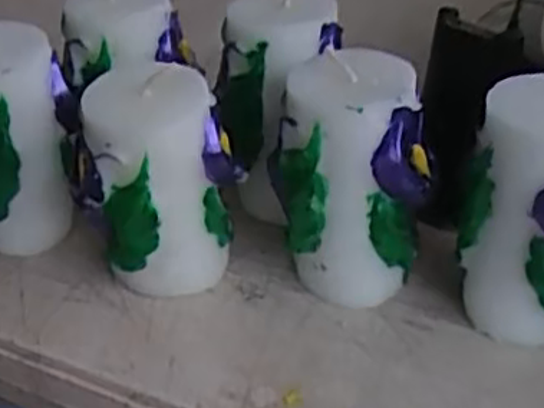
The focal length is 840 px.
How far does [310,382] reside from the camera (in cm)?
35.1

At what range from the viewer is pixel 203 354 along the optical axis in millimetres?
367

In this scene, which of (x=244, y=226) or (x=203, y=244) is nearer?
(x=203, y=244)

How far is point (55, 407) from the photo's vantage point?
382 mm

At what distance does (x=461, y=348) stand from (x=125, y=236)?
0.500 ft

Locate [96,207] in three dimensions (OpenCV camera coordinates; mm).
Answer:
(-75, 1, 356)

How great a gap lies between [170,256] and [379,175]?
0.334 ft

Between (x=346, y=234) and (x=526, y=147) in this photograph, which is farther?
(x=346, y=234)

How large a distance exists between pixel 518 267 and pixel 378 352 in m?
0.069

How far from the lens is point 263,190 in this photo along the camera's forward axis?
42.3 cm

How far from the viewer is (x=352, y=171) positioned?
0.340m

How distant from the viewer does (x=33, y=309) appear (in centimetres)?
39.5

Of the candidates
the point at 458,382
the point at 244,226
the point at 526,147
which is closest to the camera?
the point at 526,147

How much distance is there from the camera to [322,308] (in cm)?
38.9

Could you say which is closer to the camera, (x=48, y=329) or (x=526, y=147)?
(x=526, y=147)

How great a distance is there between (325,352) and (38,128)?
17.2 cm

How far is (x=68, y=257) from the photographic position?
1.380 ft

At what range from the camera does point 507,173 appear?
32.5 cm

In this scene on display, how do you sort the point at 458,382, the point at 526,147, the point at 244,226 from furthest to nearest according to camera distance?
1. the point at 244,226
2. the point at 458,382
3. the point at 526,147

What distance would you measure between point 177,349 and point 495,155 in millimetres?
157

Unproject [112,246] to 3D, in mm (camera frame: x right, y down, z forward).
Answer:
(-72, 19, 376)

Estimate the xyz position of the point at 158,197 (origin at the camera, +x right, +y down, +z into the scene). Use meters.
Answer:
(-0.048, -0.003, 0.352)

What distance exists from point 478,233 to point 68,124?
19.5cm
